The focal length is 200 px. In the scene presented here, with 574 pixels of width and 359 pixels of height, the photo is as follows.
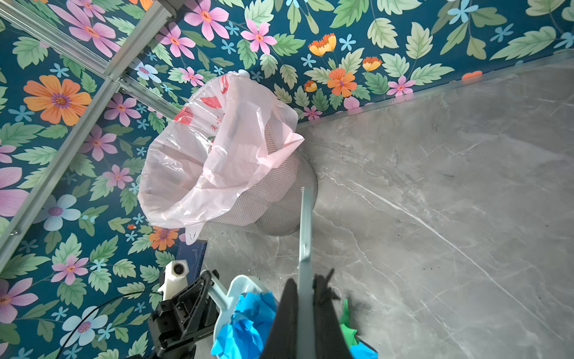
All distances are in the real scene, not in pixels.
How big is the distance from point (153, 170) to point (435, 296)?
53.6 cm

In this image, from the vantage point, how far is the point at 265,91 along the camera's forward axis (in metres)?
0.34

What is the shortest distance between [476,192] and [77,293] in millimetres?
958

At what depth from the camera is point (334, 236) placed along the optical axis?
433mm

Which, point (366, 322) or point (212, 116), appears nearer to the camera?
point (366, 322)

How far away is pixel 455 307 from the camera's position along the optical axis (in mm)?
291

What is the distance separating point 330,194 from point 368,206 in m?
0.09

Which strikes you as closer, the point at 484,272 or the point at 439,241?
the point at 484,272

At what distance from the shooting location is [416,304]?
12.46 inches

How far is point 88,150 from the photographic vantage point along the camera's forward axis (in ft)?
1.88

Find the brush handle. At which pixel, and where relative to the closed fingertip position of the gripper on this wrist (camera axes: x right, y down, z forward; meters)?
[305, 248], offset (0.004, -0.012, 0.015)

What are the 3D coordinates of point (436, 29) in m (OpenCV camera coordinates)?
(0.242, -0.241, 0.358)

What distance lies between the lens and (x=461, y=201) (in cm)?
33.5

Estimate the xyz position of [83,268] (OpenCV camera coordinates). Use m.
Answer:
(-0.599, 0.246, 0.554)

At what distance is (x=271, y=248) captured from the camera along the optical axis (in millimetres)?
515

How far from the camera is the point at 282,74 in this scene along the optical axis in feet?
1.68

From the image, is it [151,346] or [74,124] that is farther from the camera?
[151,346]

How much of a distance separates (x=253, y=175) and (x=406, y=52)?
1.245 feet
